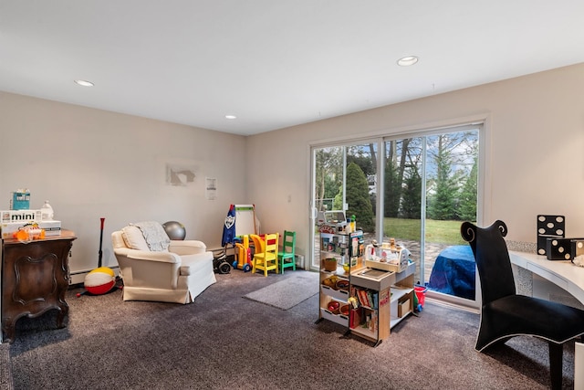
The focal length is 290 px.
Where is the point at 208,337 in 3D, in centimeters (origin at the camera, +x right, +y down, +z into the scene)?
(-74, 126, 253)

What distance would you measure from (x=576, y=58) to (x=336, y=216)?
2.49 meters

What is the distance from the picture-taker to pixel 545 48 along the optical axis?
2.29m

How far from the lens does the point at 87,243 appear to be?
12.9 ft

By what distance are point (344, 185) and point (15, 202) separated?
3909mm

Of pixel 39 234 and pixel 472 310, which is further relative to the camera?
pixel 472 310

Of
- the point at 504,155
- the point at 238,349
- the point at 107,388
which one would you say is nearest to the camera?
the point at 107,388

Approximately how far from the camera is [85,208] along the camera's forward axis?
3.91 m

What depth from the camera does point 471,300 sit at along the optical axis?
10.4 feet

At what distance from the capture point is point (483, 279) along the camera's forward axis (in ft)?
7.18

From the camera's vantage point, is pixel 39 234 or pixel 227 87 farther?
pixel 227 87

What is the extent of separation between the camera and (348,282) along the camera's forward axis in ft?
9.12

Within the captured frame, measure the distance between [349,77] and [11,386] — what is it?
10.8 ft

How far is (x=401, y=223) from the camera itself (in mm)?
3717

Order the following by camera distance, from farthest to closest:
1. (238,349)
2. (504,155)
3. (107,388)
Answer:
(504,155)
(238,349)
(107,388)

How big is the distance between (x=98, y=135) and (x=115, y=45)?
217cm

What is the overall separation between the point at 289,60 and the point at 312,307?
8.41 feet

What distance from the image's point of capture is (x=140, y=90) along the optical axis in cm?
329

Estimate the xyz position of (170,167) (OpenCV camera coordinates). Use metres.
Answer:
(-2.01, -0.45, 4.70)

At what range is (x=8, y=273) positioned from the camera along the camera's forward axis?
7.66 ft

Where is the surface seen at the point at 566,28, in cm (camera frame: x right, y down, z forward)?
(194, -117, 201)

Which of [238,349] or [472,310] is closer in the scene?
[238,349]

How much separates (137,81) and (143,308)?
2.46 meters
